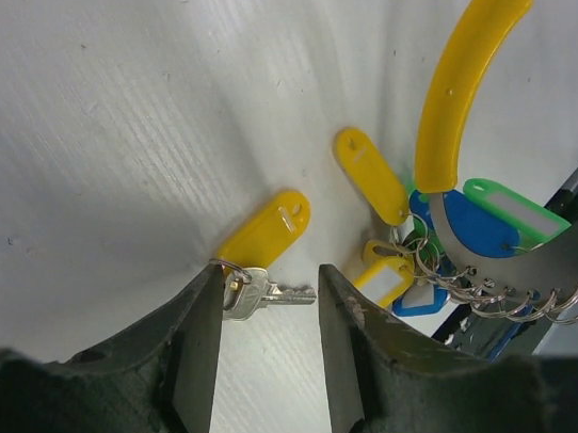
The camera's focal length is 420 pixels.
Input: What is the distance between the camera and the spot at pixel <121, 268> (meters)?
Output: 0.132 meters
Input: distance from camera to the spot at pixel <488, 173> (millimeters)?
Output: 260 millimeters
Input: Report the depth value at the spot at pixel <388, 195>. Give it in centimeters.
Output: 18.1 centimeters
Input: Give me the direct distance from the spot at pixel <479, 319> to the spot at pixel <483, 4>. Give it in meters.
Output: 0.224 meters
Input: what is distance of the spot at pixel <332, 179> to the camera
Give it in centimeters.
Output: 18.0 centimeters
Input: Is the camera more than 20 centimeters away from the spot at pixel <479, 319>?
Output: yes
